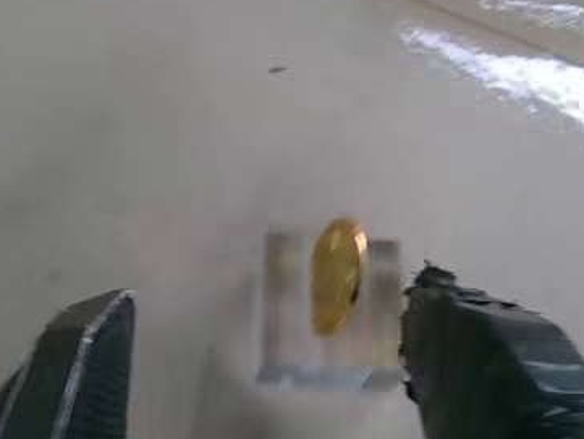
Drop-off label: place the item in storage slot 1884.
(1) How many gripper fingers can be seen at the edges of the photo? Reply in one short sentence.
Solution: There are two gripper fingers visible.
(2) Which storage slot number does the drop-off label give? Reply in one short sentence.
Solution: The label gives storage slot 1884.
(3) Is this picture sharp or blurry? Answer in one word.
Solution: Blurry
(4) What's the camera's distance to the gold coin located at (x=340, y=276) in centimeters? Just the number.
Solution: 12
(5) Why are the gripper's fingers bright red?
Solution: They aren't red; they're black.
